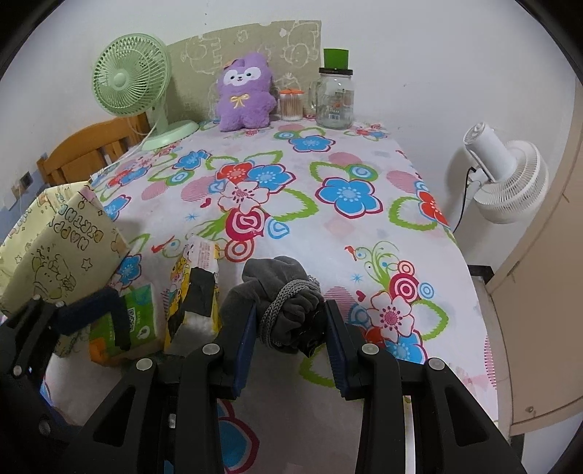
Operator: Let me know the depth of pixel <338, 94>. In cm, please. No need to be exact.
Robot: 37
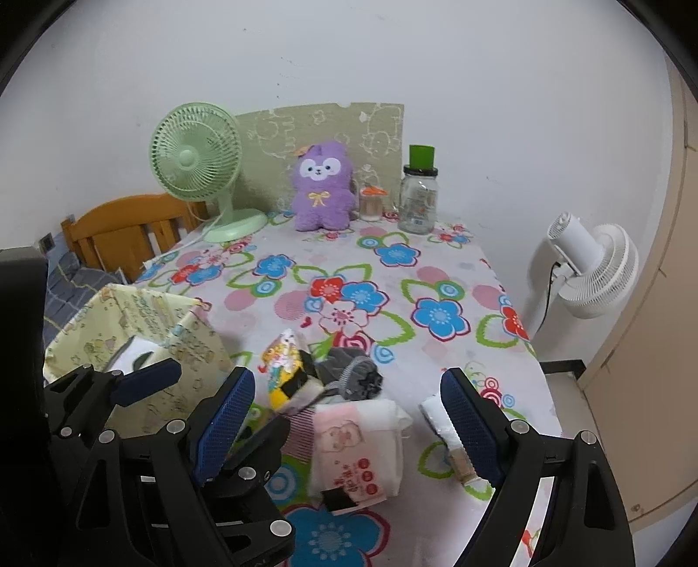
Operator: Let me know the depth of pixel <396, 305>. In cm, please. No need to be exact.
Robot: 36
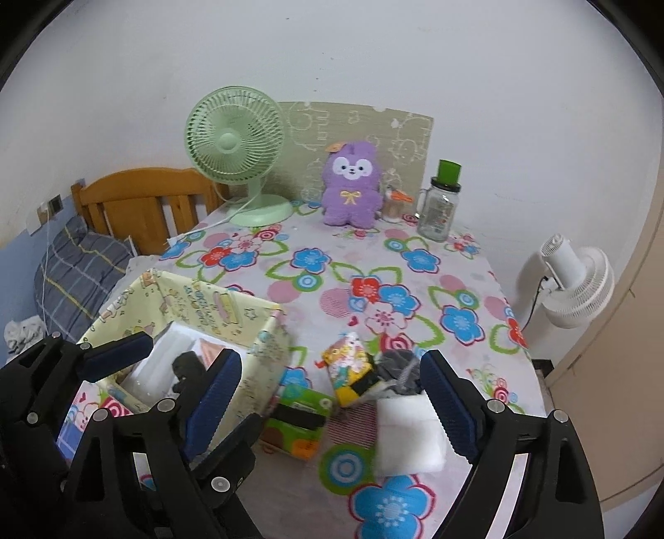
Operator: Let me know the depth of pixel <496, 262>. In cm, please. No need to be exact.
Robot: 71
